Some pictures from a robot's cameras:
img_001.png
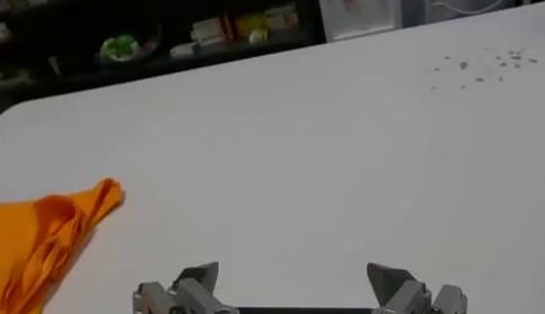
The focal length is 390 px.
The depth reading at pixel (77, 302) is 321 millimetres.
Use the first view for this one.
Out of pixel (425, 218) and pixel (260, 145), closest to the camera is pixel (425, 218).
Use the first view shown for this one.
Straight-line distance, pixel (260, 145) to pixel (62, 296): 241 millimetres.
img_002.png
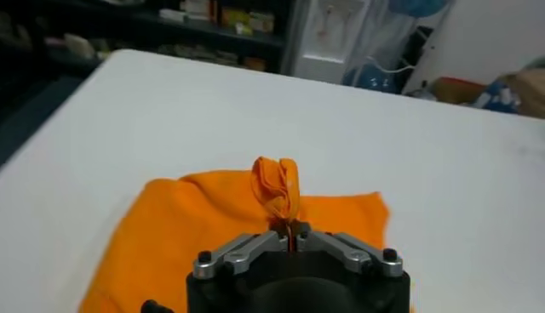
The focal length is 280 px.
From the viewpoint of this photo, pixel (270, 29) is 1657 millimetres away.
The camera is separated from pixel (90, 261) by 272 millimetres.
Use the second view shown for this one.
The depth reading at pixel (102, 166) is 355 millimetres.
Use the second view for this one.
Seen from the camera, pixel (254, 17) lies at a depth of 1619 millimetres.
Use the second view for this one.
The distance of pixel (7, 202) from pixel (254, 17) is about 1595 millimetres.
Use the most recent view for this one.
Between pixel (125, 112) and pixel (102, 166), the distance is 115 millimetres.
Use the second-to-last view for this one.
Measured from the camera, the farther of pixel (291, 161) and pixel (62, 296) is pixel (291, 161).
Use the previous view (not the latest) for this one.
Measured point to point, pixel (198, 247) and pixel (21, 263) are 175 millimetres apart.
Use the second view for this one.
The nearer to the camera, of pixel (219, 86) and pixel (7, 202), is pixel (7, 202).
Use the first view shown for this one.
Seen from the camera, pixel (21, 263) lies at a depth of 363 millimetres.
